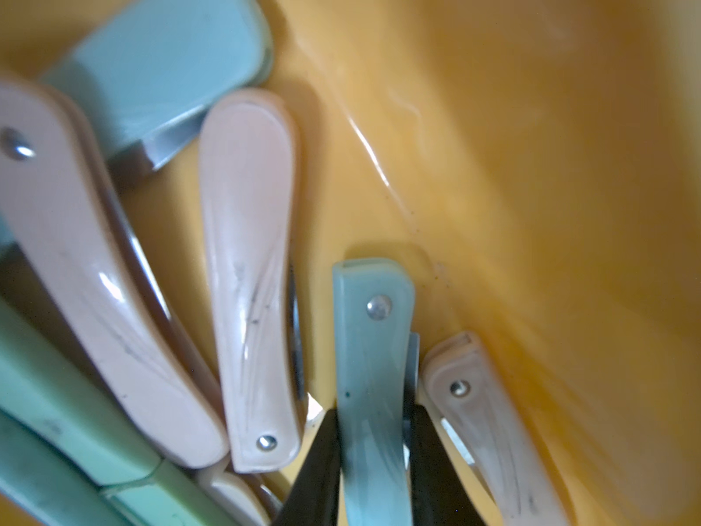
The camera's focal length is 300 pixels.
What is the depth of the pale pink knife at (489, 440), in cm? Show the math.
Actual span ≈ 2.1 cm
Endpoints: (462, 455), (523, 424)
Span in pixels = sqrt((523 - 462)^2 + (455 - 424)^2) = 68 px
Depth = focal length * actual span / span in pixels = 300 * 2.1 / 68 = 9.3 cm
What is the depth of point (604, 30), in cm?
7.1
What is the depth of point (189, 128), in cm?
6.6
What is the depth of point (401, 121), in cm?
7.4
